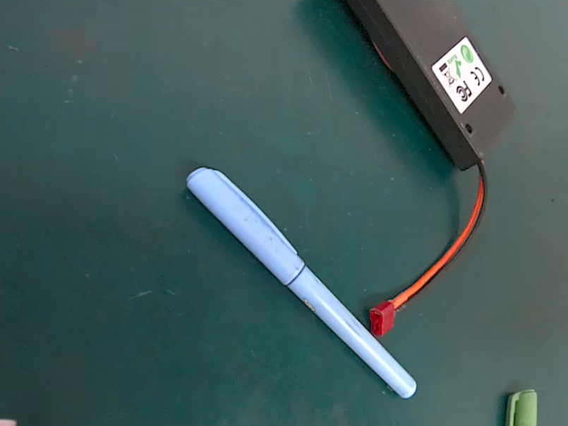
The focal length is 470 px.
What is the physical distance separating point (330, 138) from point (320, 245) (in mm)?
58

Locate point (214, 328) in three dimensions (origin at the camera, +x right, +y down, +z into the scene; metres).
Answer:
(-0.027, 0.045, 0.199)

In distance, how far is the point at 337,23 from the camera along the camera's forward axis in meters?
0.29

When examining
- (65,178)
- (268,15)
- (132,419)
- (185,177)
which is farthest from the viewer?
(268,15)

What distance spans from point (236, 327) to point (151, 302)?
0.03 metres

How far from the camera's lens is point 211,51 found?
0.809ft

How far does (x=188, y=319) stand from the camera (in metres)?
0.20

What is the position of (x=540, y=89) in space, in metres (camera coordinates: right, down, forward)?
(0.217, -0.097, 0.382)

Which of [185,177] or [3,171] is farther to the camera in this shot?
[185,177]

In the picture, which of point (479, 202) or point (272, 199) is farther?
point (479, 202)

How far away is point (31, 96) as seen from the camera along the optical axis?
0.669ft

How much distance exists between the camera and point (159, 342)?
0.618 feet

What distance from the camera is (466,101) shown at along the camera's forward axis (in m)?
0.28

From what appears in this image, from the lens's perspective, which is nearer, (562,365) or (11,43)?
(11,43)

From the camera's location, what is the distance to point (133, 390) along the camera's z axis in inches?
7.03

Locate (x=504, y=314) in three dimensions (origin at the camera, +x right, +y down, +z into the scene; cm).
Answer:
(13.9, 5.9, 27.5)

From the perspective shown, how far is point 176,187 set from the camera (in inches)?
8.44

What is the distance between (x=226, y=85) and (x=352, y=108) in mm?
72

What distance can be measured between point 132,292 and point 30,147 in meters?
0.06

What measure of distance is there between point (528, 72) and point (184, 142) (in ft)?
0.99

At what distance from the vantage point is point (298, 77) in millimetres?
265

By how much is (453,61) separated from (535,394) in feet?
0.64

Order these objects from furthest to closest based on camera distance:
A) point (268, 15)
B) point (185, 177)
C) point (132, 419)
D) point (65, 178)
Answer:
point (268, 15), point (185, 177), point (65, 178), point (132, 419)
